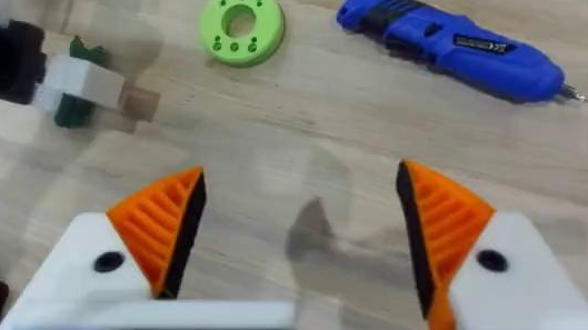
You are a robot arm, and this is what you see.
Measured from the camera, the screwdriver seen at <450, 45> is thirty-six centimetres away.
The distance separating pixel <62, 143> and the screwdriver seen at <450, 45> is roughly forty-three centimetres.
The range from the camera to pixel <410, 77> is forty centimetres.
